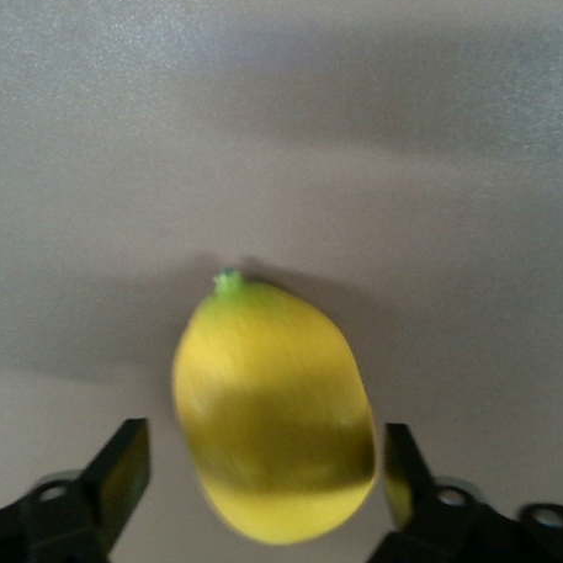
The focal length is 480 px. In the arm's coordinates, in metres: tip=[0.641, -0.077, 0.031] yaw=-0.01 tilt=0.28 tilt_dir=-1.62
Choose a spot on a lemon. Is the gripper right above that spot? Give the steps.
Lemon: at (272, 408)
Where the gripper would land: (267, 453)
Gap right in the picture: about 0.005 m
Gap up in the picture: about 0.029 m
Picture right, in the arm's axes = (cos(yaw), sin(yaw)) = (cos(-0.01), sin(-0.01)) = (1.000, -0.010)
Picture up, in the arm's axes = (-sin(yaw), cos(yaw)) = (0.010, 1.000)
Move = gap right * picture right + gap up * picture up = 0.005 * (1.000, -0.010) + 0.029 * (0.010, 1.000) = (0.005, 0.029) m
New position = tip + move = (0.641, -0.077) + (0.005, 0.029) = (0.646, -0.048) m
Distance to move = sqrt(0.005^2 + 0.029^2) = 0.029 m
Lined up (within 0.02 m)? 0.029 >= 0.02, so no
